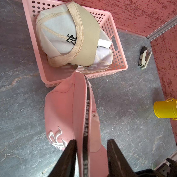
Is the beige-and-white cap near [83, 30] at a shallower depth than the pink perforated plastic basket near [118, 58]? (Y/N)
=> Y.
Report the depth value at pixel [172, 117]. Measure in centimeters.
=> 51 cm.
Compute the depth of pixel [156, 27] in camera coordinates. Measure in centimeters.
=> 67 cm.
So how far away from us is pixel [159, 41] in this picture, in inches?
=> 28 in.
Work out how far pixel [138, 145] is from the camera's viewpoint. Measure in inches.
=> 18 in.
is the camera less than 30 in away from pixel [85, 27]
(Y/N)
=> Y.
